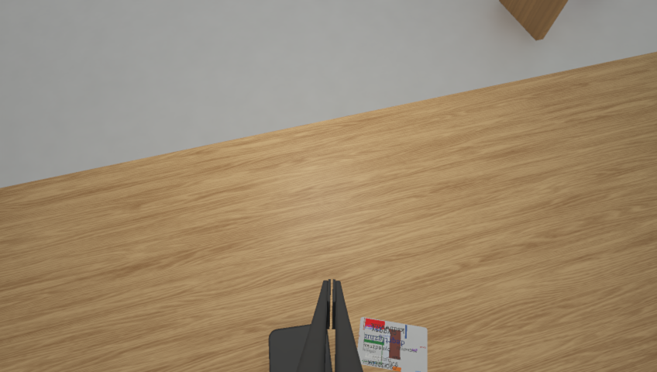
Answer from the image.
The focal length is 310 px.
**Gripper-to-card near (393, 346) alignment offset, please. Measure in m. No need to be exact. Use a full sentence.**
Lining the jaws up with the card near (393, 346) requires a translation of 0.08 m right and 0.19 m down.

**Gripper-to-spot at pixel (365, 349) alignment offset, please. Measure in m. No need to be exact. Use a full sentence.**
Lining the jaws up with the spot at pixel (365, 349) requires a translation of 0.04 m right and 0.19 m down.

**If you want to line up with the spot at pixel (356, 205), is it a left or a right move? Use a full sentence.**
The spot at pixel (356, 205) is positioned to the gripper's right.

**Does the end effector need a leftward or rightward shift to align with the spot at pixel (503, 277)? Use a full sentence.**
Horizontally, the spot at pixel (503, 277) is offset from the gripper to the right.

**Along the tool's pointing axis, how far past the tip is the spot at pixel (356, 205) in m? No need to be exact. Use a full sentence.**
Along the tool axis, the spot at pixel (356, 205) sits beyond the tool tip by 0.31 m.

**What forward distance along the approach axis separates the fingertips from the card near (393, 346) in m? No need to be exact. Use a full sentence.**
Along where the gripper points, the separation between its tips and the card near (393, 346) is 0.17 m.

